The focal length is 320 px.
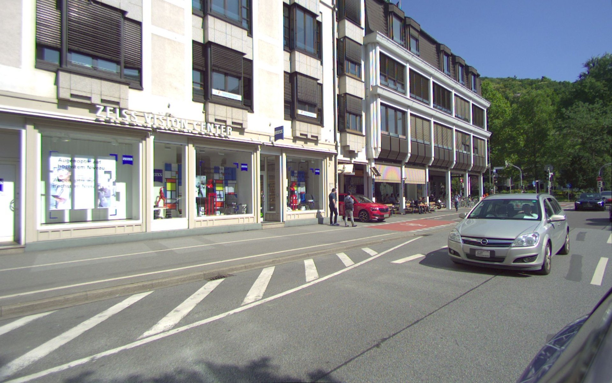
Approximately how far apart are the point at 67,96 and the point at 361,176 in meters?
18.7

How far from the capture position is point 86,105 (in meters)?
9.55

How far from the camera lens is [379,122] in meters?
20.2

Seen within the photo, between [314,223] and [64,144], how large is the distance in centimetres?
1051

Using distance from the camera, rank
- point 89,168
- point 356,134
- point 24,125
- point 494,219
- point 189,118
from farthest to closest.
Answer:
1. point 356,134
2. point 189,118
3. point 89,168
4. point 24,125
5. point 494,219

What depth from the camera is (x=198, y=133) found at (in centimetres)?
1176

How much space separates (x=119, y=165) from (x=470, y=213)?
1119 cm

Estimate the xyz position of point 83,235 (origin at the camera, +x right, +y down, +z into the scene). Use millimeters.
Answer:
(-6518, 1372, 9430)

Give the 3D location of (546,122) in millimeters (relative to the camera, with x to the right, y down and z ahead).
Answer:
(55965, -14494, 72527)

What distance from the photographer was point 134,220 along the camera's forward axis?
10526mm

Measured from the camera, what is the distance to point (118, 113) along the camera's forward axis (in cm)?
1017

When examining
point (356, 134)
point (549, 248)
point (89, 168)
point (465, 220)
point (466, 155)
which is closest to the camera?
point (549, 248)

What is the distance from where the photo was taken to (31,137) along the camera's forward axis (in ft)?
28.3

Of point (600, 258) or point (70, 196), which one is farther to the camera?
point (70, 196)

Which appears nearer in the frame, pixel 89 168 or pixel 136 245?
pixel 136 245

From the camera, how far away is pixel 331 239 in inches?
430

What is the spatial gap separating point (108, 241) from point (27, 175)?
267 centimetres

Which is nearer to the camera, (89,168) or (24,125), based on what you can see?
(24,125)

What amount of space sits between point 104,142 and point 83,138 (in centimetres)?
69

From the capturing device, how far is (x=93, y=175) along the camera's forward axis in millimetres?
10702

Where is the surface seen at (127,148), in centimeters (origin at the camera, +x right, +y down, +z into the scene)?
(-630, -136, 1144)

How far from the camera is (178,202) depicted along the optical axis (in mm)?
12541

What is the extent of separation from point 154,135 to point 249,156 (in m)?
4.18
